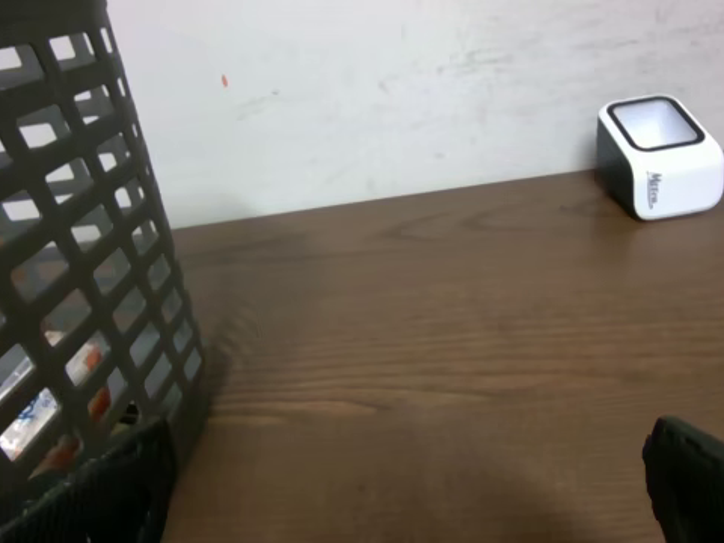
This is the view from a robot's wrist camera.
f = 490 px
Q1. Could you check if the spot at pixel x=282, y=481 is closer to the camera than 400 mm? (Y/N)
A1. Y

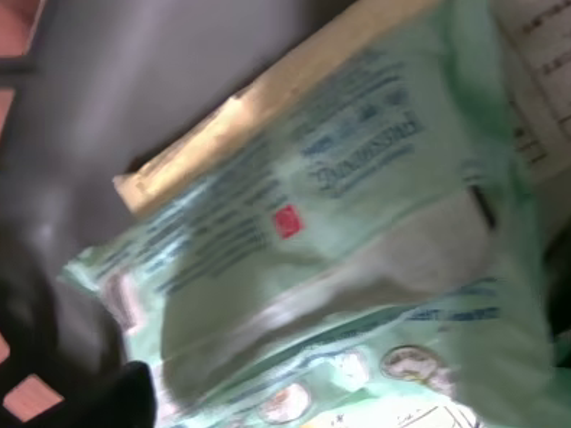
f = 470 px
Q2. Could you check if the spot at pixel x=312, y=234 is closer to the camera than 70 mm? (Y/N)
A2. N

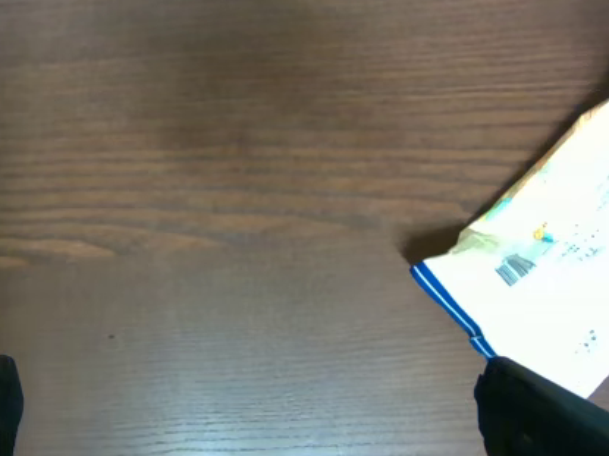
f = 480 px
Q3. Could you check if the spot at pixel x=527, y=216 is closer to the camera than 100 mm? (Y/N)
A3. N

